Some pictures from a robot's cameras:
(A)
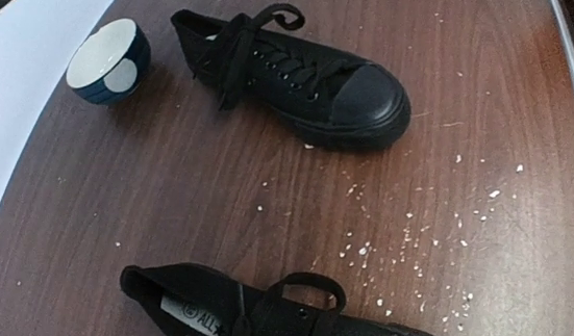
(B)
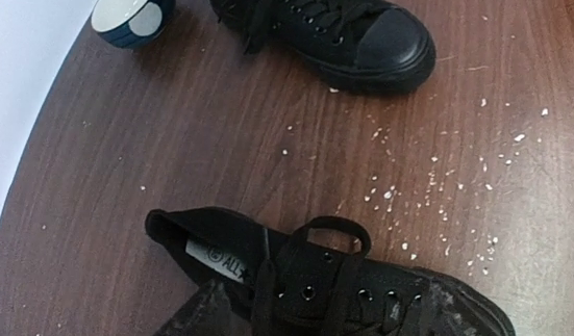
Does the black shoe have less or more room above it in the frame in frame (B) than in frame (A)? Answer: Less.
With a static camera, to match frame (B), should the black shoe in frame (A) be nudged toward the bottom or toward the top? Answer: Toward the top.
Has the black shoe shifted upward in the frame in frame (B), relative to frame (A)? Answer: Yes.
